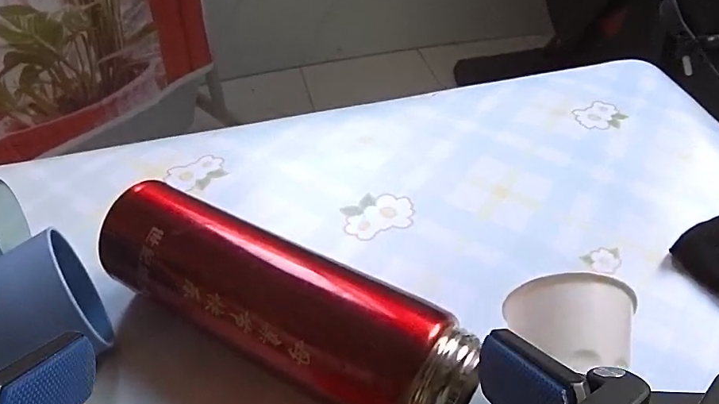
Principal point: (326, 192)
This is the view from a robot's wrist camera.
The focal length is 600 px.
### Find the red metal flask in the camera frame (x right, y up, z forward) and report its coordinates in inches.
[1.0, -2.3, 9.2]

